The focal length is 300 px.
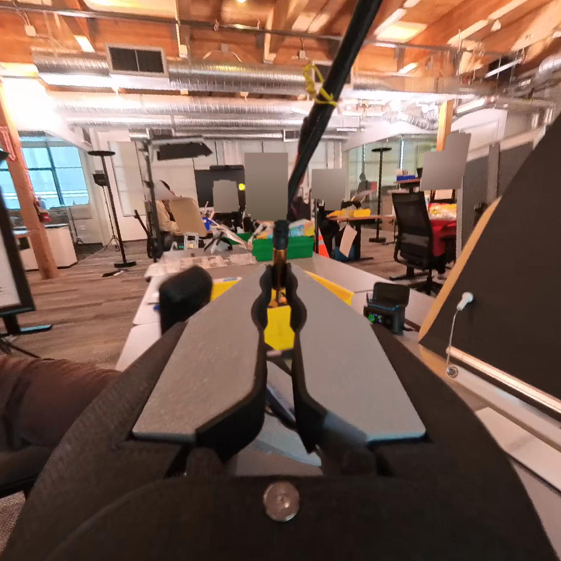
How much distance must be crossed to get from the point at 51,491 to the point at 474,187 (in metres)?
0.983

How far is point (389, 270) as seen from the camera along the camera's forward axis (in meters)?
4.190

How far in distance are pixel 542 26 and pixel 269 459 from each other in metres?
6.391

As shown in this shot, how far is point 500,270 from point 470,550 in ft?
1.161

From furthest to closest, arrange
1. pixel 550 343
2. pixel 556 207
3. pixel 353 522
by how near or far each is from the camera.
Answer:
pixel 556 207 > pixel 550 343 > pixel 353 522

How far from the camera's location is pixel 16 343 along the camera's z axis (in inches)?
96.82

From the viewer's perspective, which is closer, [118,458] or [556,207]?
[118,458]

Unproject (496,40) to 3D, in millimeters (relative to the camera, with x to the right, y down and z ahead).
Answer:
(3201, -3511, 4637)

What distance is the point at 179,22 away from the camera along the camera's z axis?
3630 mm

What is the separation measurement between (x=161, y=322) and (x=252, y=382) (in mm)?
211

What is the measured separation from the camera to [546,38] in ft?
15.180

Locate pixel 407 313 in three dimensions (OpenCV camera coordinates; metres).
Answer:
(0.303, 0.084, 0.706)

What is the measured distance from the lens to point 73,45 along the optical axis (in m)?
4.010

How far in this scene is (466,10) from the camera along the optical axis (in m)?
4.163

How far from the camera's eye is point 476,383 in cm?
28.0

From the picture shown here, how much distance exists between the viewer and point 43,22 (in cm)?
380.2

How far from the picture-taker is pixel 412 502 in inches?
1.87

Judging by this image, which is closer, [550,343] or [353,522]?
[353,522]

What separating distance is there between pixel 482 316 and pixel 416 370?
0.302 meters

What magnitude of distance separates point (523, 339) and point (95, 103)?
655.3cm

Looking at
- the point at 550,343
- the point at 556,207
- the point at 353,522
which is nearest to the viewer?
the point at 353,522

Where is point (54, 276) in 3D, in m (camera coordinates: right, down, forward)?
(-3.489, -0.017, 4.664)
